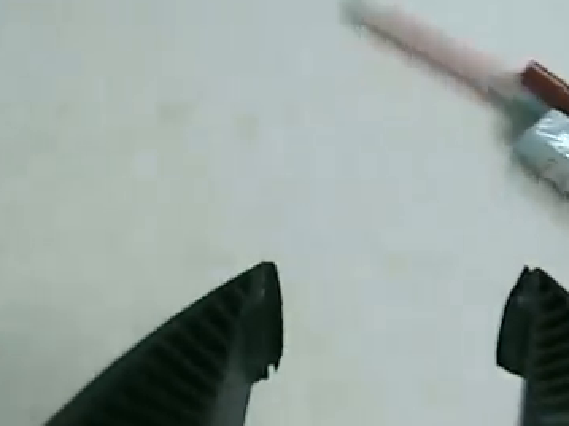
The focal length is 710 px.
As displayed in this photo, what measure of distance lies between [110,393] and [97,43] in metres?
0.215

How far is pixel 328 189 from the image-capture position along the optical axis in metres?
0.264

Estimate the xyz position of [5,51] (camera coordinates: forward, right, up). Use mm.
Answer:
(290, -108, 63)

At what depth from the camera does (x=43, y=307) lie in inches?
9.34

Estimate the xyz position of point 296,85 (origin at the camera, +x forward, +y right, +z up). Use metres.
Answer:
(0.289, 0.005, 0.052)

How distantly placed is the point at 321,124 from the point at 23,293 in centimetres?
12.1

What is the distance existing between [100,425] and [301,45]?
22.4cm

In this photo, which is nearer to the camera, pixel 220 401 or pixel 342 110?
pixel 220 401

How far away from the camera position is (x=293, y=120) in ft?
0.917

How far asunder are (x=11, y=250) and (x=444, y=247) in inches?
5.80

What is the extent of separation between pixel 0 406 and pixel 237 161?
0.111 metres

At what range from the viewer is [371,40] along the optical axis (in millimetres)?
304

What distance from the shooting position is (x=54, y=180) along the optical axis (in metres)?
0.261

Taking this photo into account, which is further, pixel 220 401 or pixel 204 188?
pixel 204 188

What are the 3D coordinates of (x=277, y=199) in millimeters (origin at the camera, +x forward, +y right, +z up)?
(261, -3, 5)

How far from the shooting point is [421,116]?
11.24 inches

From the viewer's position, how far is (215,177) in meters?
0.265

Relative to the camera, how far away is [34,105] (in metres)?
0.278

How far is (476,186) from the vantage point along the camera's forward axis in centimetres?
27.0

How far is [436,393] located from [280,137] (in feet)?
0.364

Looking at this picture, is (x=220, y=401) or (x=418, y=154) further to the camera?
(x=418, y=154)
